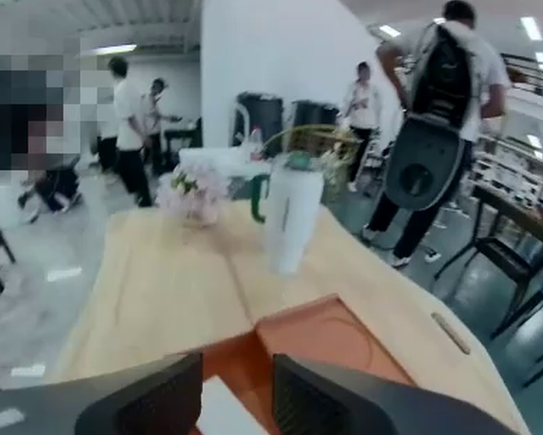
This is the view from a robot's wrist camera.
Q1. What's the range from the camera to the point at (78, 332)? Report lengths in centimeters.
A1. 23.0 cm

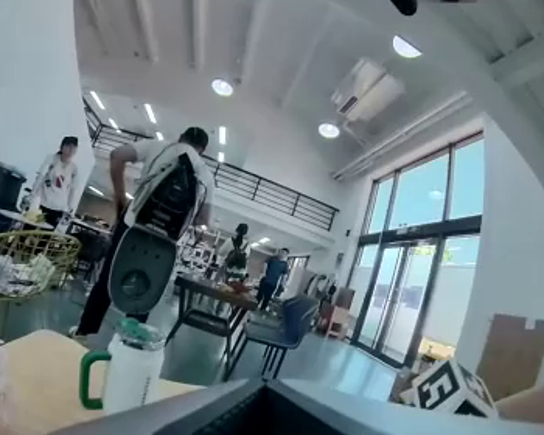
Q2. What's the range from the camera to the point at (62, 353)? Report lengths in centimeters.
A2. 44.2 cm

